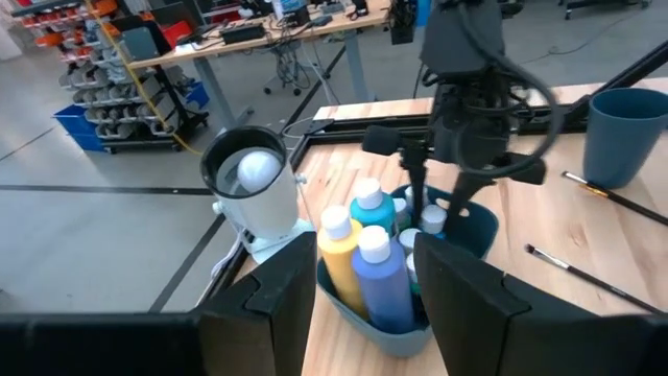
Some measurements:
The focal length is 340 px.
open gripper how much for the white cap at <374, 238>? 2.8 centimeters
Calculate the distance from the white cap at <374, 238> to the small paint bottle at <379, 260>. 2.2 centimeters
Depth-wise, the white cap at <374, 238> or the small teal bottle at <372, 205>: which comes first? the white cap
